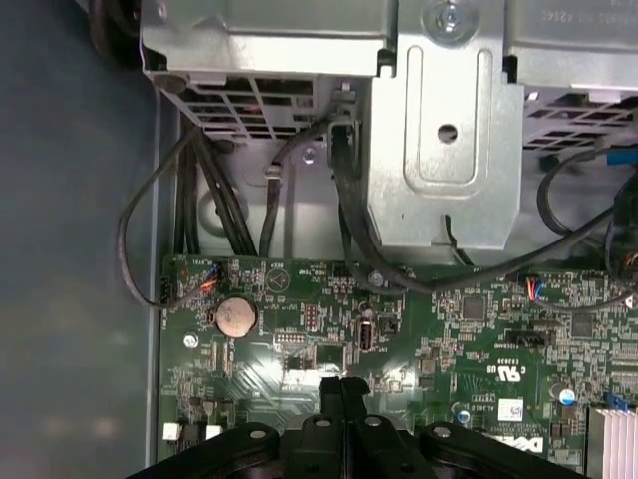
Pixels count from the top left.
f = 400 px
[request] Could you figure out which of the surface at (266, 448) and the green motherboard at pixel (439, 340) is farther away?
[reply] The green motherboard at pixel (439, 340) is further away.
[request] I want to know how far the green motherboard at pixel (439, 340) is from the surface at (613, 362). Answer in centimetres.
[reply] ~9.3 centimetres
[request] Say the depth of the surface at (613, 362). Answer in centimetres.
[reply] 20.6 centimetres or so.
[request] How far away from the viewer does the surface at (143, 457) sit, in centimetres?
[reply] It's 19.6 centimetres away.
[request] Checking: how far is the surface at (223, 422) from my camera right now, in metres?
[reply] Close to 0.205 metres.
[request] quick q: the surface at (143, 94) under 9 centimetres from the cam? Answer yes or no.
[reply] no
